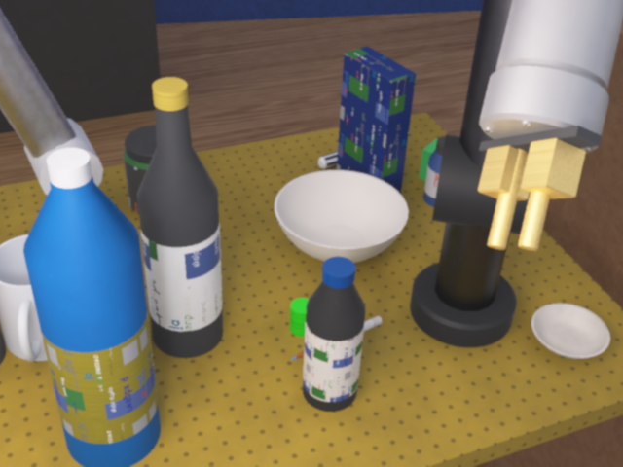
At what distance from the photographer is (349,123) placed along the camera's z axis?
1.104 meters

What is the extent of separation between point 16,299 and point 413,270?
1.489 feet

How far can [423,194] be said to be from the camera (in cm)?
112.7

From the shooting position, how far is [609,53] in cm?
45.7

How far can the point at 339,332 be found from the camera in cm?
76.3

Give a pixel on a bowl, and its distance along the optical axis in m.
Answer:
(341, 214), 1.079 m

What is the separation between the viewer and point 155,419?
775mm

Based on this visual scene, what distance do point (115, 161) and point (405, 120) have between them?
1.685 metres

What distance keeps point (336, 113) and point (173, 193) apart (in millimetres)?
2150

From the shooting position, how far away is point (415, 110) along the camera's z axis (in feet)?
9.535

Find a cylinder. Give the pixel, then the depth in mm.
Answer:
[298, 316], 895 mm

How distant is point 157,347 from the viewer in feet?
2.926

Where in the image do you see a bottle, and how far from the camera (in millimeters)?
[333,338], 767 millimeters

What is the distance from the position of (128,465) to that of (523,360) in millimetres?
425

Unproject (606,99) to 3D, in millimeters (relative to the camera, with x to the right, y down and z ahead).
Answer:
(164, -74, 457)

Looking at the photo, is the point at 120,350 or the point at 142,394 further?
the point at 142,394

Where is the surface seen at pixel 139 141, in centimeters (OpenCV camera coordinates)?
(-21.2, -11.4, 103.3)

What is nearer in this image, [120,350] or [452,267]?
[120,350]

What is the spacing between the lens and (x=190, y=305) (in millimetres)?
837
